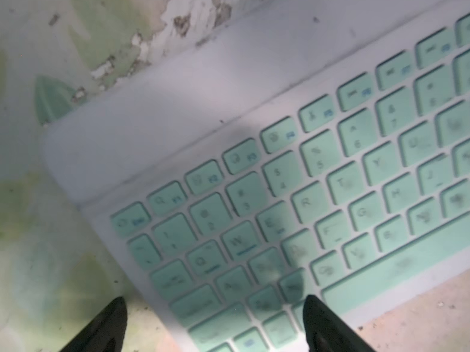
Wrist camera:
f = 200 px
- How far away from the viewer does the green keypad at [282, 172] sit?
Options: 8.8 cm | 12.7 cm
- 8.8 cm
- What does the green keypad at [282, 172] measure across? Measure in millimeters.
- 15 mm
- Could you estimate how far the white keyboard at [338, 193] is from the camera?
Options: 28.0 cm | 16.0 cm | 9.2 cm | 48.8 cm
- 9.2 cm
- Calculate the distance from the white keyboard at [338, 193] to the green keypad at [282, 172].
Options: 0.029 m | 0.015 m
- 0.029 m
